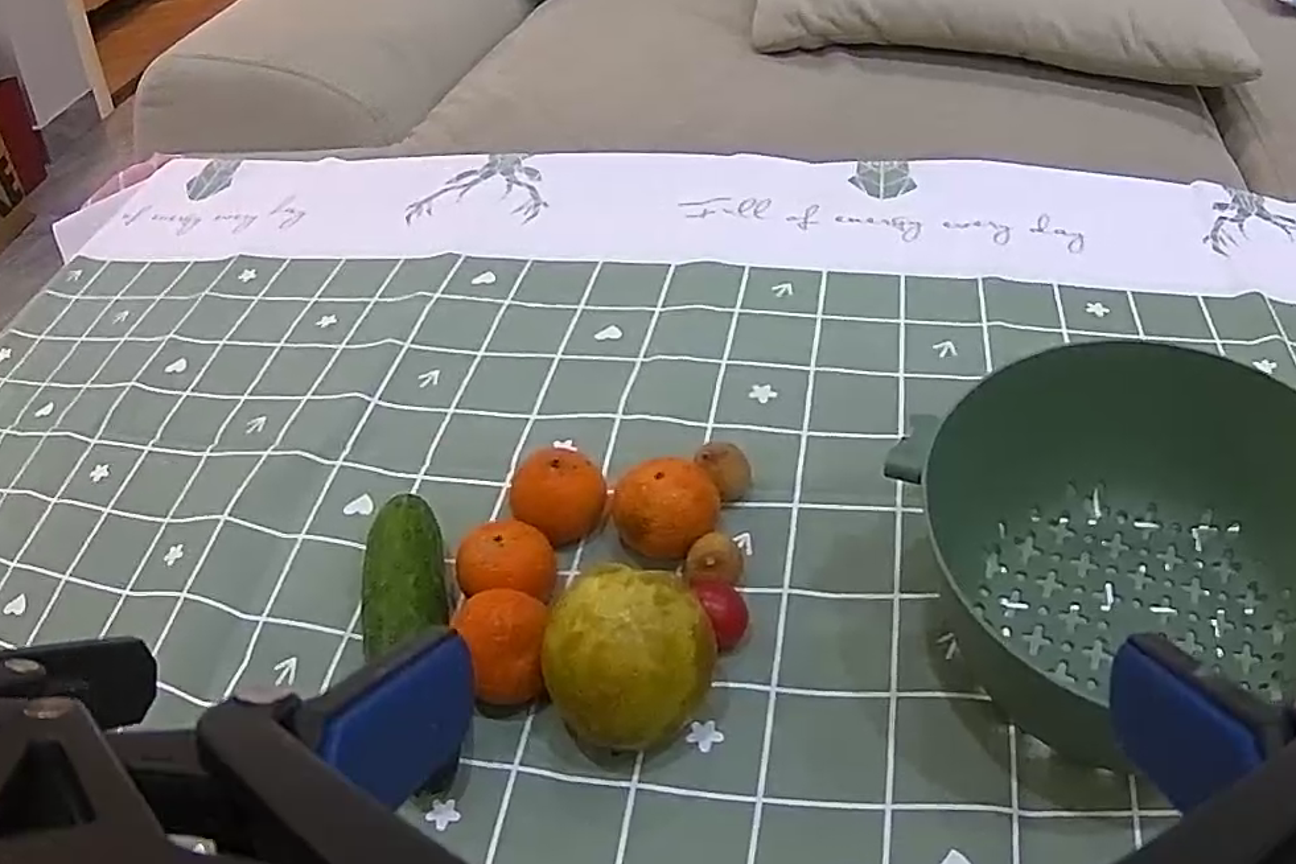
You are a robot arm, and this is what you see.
Looking from the camera, where would a wedge on the yellow-green round fruit @ column 629, row 658 stop it from drifting sideways into the colander @ column 1168, row 559, right or left?

right

If I crop a thin strip at a time from the right side, which of the yellow-green round fruit @ column 629, row 658 or the colander @ column 1168, row 559 stays in the picture longer?

the yellow-green round fruit

